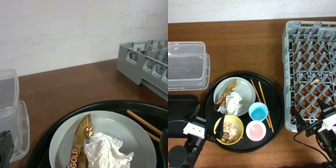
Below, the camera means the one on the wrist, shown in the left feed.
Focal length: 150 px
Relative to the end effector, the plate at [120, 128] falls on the right.
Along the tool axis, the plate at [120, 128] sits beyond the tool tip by 18 centimeters.
